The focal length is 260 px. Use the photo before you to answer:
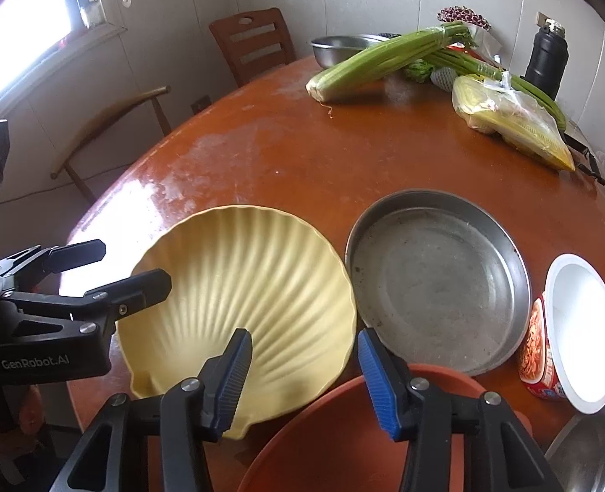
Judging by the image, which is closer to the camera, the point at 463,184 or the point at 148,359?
the point at 148,359

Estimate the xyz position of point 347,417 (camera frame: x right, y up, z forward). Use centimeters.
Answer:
(2.3, -8.5, 10.7)

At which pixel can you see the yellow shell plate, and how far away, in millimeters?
(242, 293), 162 millimeters

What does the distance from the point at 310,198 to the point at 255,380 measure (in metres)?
0.148

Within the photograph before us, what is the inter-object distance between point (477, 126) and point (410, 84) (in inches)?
6.84

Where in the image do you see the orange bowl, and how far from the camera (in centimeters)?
(333, 448), 10.4 centimeters

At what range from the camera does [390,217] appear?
0.187m

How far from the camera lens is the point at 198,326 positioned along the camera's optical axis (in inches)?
6.08

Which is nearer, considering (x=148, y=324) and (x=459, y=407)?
(x=459, y=407)

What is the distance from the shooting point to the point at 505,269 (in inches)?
5.99

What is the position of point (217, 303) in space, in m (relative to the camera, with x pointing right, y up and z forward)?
(-0.056, -0.037, 0.161)

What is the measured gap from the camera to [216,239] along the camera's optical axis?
0.577 feet

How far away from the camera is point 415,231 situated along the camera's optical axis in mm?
186

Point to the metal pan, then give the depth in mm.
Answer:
(435,280), 163 mm

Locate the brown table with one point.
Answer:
(292, 151)

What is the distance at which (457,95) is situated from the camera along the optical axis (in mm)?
294

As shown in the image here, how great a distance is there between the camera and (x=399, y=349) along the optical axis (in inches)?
5.44

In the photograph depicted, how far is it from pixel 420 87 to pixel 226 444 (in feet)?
1.820

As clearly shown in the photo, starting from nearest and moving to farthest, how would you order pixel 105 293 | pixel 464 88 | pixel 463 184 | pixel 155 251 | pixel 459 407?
pixel 459 407, pixel 105 293, pixel 155 251, pixel 463 184, pixel 464 88

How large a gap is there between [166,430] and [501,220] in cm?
27.8

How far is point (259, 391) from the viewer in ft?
0.415
